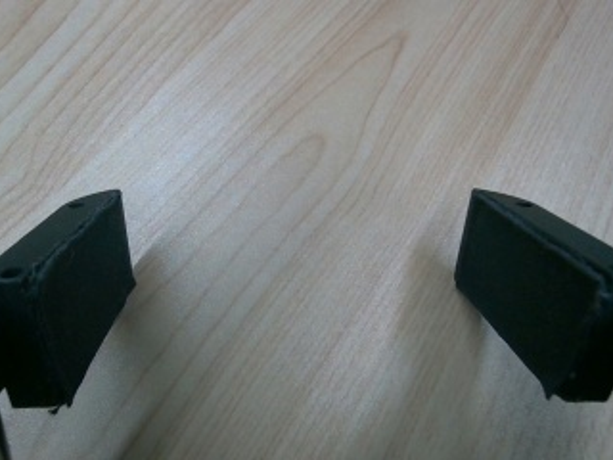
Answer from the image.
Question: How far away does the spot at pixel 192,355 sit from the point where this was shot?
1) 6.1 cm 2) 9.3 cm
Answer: 2

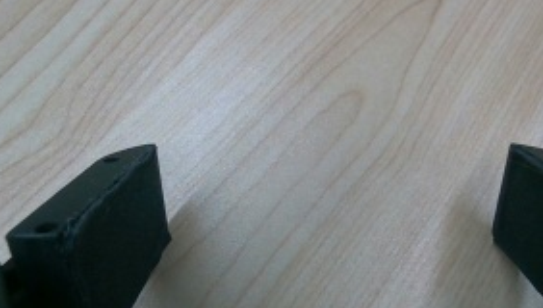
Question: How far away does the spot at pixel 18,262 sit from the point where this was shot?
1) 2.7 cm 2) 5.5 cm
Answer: 2

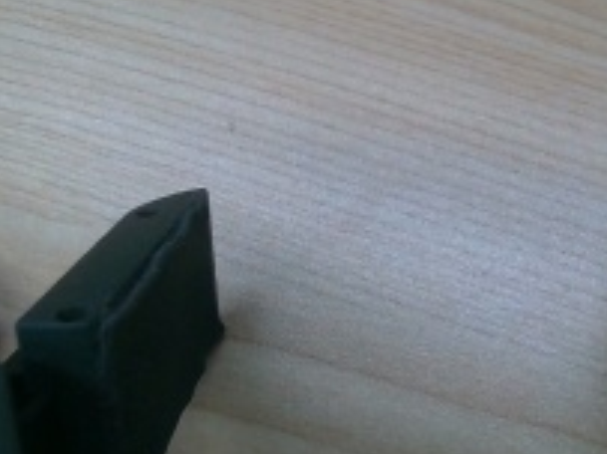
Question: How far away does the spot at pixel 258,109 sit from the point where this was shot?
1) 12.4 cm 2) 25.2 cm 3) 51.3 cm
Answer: 1

